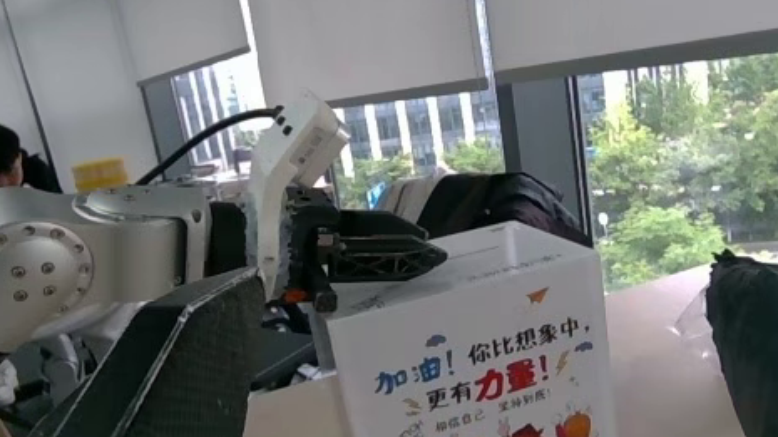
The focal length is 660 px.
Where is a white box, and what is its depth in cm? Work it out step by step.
Pixel: (474, 352)
Endpoints: (345, 409), (608, 350)
Span in the image = sqrt((608 - 345)**2 + (409 - 350)**2) = 270 px
Real span ~ 14.8 cm
Depth = focal length * real span / span in the image = 660 * 14.8 / 270 = 36.2 cm
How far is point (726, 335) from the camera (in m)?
0.096
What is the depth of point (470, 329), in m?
0.338
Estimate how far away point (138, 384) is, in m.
0.065
